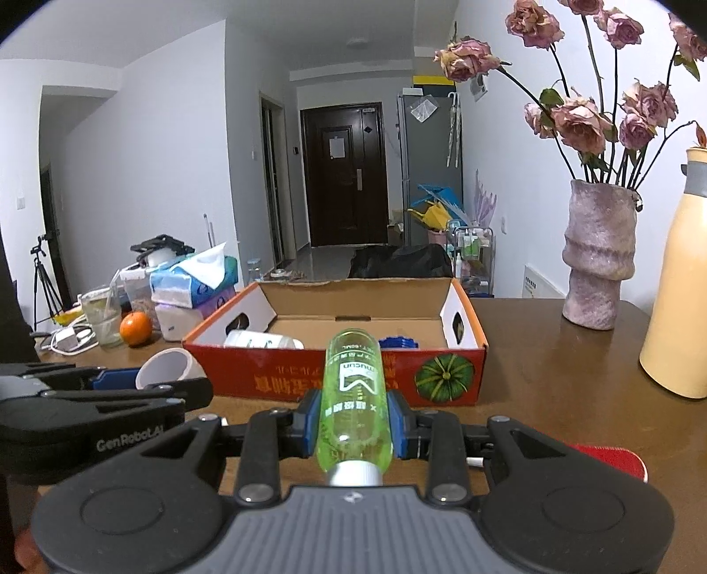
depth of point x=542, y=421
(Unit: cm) Depth: 28.5 centimeters.
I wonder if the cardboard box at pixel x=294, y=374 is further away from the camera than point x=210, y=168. No.
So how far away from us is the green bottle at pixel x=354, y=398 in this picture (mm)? Roughly 127 millimeters from the viewpoint.
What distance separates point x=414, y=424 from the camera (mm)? Its depth is about 101 millimeters.
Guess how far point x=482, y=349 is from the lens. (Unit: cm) Roughly 29.3 centimeters from the viewpoint.
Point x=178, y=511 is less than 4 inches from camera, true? Yes.
